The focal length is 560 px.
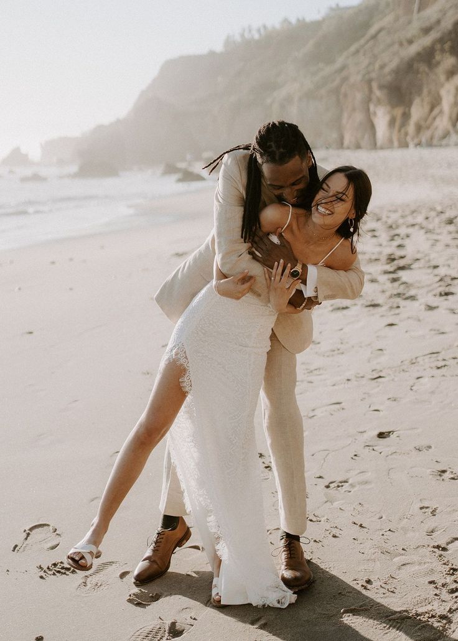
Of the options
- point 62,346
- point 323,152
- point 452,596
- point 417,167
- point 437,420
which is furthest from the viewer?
point 323,152

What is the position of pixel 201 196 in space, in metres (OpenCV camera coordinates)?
(-1.06, -4.75, 21.53)

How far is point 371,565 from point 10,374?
3368 millimetres

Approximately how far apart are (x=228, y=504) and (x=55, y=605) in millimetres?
779

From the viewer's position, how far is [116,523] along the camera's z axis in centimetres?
268

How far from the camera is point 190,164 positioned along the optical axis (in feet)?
232

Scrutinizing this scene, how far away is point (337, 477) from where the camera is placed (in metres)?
2.87

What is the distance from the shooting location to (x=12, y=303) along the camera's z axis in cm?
697

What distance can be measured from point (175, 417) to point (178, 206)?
1669 centimetres

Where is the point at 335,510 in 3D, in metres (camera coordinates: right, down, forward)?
(0.49, 0.89, 2.62)

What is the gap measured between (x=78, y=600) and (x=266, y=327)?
4.23 ft

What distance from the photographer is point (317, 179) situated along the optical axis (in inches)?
83.1

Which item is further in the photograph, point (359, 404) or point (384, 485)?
point (359, 404)

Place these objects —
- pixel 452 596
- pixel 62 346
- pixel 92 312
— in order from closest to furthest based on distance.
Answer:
pixel 452 596 → pixel 62 346 → pixel 92 312

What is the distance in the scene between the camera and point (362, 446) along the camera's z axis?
10.2 ft

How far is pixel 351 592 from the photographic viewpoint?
216cm

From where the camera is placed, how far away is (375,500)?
2652mm

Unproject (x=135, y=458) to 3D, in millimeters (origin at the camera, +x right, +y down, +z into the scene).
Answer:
(-364, 540, 2205)

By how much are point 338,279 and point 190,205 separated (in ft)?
55.4

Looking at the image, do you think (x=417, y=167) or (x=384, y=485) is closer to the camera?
(x=384, y=485)

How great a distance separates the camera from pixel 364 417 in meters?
3.41

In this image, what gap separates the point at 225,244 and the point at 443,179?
15.5 metres

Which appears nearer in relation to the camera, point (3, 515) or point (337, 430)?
point (3, 515)
